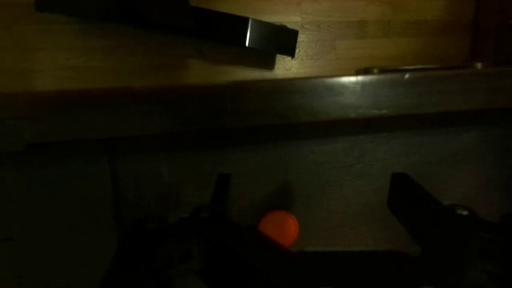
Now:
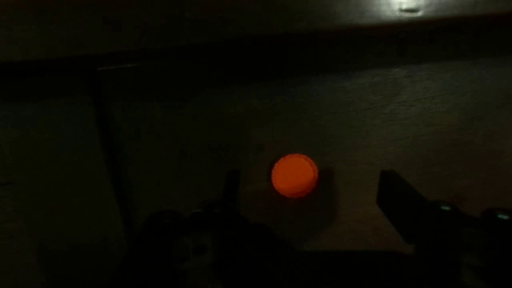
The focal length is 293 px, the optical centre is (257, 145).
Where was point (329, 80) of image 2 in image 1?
[310, 143]
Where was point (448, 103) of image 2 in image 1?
[402, 163]
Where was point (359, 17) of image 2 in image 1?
[345, 112]
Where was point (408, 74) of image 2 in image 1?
[371, 140]
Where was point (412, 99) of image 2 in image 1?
[375, 159]
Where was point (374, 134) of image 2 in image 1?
[346, 187]
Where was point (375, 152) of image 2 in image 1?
[348, 203]
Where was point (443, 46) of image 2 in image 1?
[395, 119]
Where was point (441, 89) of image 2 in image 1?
[396, 151]
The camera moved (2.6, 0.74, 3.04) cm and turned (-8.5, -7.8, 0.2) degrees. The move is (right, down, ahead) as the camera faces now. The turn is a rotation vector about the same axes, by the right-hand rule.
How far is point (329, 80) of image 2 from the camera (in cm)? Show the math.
Same point in image 1: (310, 143)
Lens distortion: small
With the camera's turn undone = (310, 143) rotated by (8.5, 7.8, -0.2) degrees = (353, 98)
Parallax in x = 353 − 329 = 24 px
Pixels from centre = 353 − 257 = 96 px
Depth = (focal length × move right − pixels from centre × move ahead) / parallax = (293 × 2.6 − 96 × 3.04) / 24 = (761.8 − 291.84) / 24 = 469.96 / 24 = 19.6 cm
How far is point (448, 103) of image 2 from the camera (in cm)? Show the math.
Same point in image 1: (402, 163)
Lens distortion: small
With the camera's turn undone = (402, 163) rotated by (8.5, 7.8, -0.2) degrees = (456, 118)
Parallax in y = 118 − 103 = 15 px
Pixels from centre = 118 − 145 = -27 px
Depth = (focal length × move down − pixels from centre × move ahead) / parallax = (293 × 0.74 − (-27) × 3.04) / 15 = (216.82 − (-82.08)) / 15 = 298.9 / 15 = 19.9 cm
